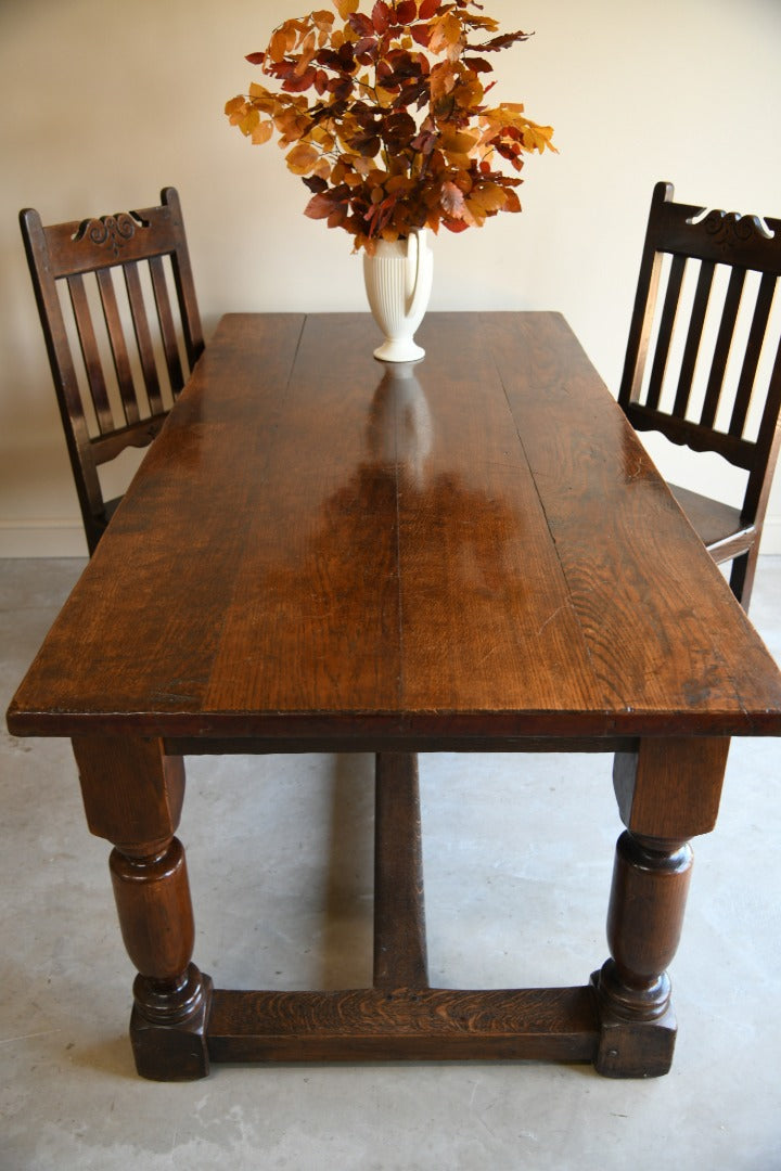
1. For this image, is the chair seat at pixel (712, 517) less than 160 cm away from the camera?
No
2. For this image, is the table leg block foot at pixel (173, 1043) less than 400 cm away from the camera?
Yes
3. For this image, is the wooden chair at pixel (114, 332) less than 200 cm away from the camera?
No
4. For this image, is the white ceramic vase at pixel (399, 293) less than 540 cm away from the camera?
Yes
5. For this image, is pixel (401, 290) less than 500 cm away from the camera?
Yes
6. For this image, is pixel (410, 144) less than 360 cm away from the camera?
Yes
